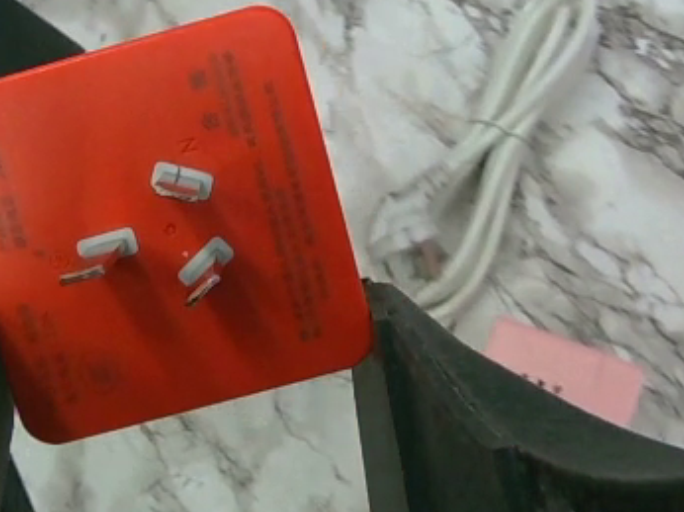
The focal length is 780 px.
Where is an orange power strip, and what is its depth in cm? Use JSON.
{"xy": [141, 190], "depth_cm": 12.1}
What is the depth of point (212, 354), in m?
0.124
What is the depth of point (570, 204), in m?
0.373
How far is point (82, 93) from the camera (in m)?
0.119
